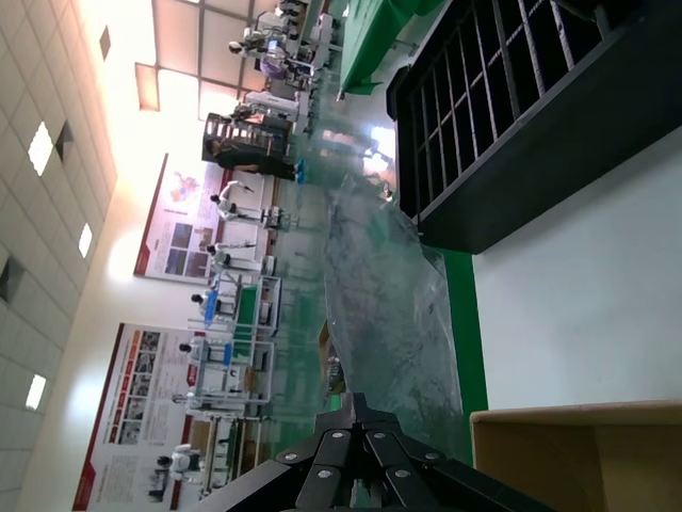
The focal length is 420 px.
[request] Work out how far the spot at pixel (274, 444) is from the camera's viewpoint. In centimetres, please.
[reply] 560.9 cm
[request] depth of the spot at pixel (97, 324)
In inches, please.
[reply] 276.8 in
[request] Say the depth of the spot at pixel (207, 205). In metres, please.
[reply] 8.195 m
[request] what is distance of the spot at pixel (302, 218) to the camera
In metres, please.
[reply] 6.170 m
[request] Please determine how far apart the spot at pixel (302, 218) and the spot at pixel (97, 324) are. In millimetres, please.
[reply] 4039 mm
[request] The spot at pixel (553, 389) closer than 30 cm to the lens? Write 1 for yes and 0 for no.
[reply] 0
